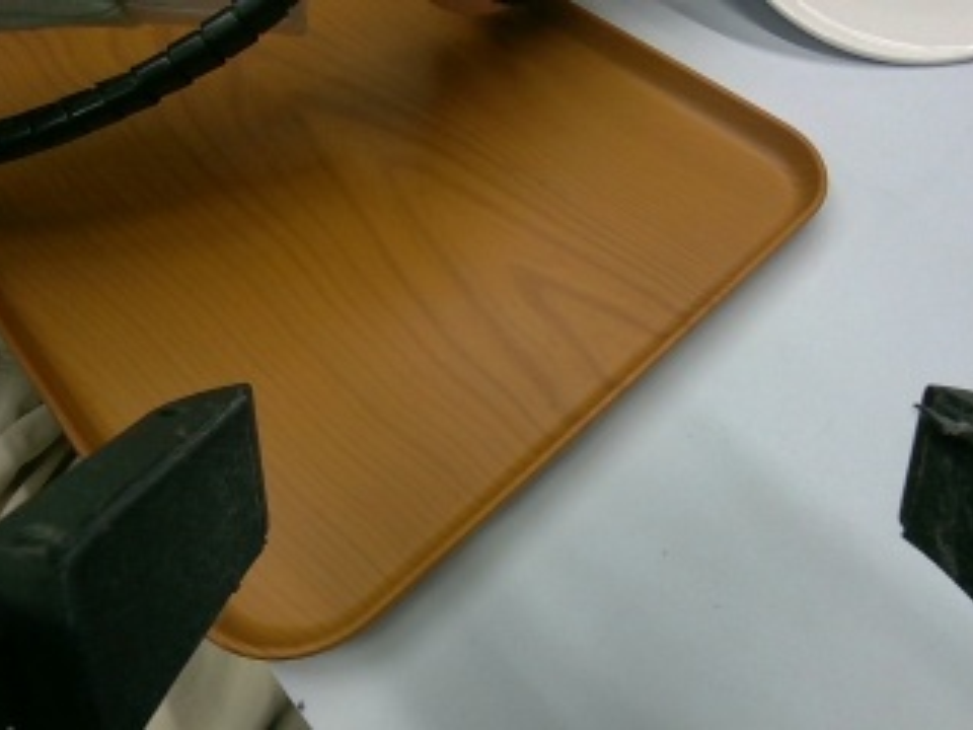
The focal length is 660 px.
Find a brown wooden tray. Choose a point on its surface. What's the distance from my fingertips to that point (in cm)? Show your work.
Where the fingertips would meet: pixel (577, 403), depth ≈ 11.2 cm
Brown wooden tray: pixel (384, 257), depth ≈ 24.6 cm
Ahead = object depth − fingertip depth = 24.6 − 11.2 = 13.4 cm
Right of the fingertips ≈ -6.1 cm
Down from the fingertips ≈ -4.6 cm
Total distance = √(ahead² + right² + down²) = √(13.4² + (-6.1)² + (-4.6)²) = 15.4 cm
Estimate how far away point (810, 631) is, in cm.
17.8
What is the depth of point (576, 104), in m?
0.29
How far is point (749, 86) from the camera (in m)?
0.30
